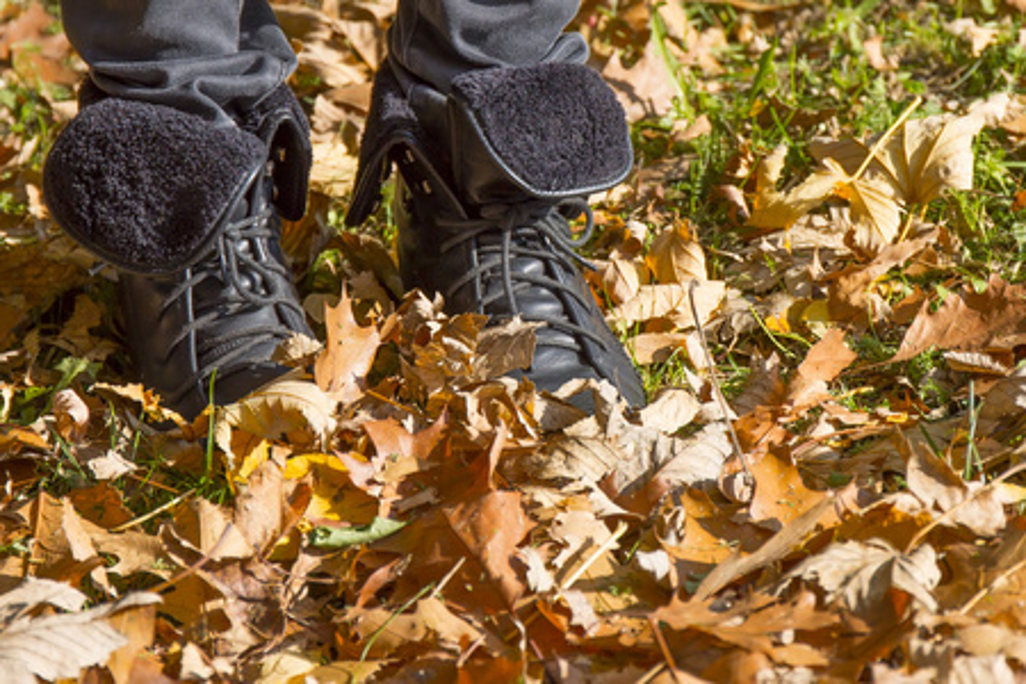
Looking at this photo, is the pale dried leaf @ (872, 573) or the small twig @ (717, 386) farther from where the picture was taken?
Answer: small twig
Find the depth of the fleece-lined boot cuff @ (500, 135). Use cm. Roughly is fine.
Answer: 95
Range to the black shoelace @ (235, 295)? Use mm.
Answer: 992
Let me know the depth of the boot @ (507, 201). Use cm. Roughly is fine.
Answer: 100
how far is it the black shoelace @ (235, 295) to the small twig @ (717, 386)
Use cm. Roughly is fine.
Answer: 30
